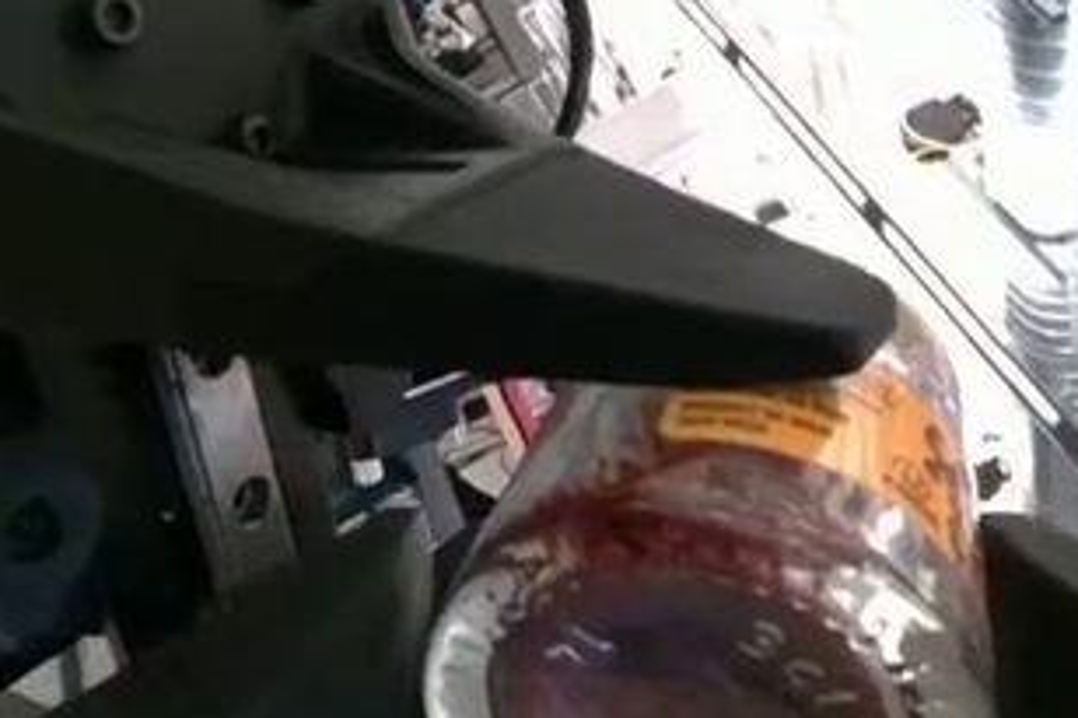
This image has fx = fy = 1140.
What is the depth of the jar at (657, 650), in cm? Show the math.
Physical size ≈ 4.1 cm
Endpoints: (428, 680), (983, 608)
Apparent size = √((983 - 428)² + (680 - 608)²) = 560 px
Depth = focal length · physical size / apparent size = 1140 · 4.1 / 560 = 8.3 cm
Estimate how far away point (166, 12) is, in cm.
10.9
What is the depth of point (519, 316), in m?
0.090
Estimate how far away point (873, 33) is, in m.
4.023
